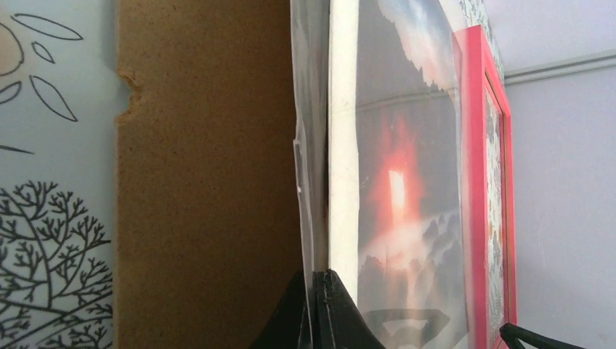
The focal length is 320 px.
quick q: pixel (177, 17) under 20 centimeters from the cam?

Yep.

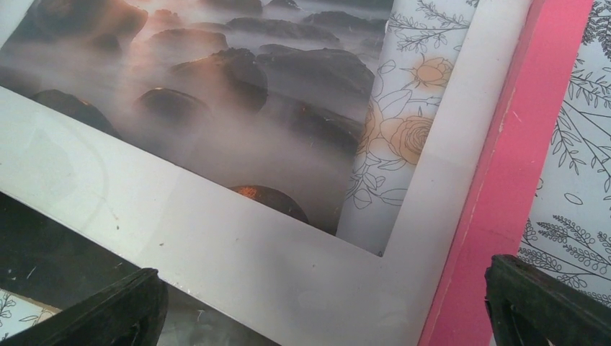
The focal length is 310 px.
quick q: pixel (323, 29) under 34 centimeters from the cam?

Yep.

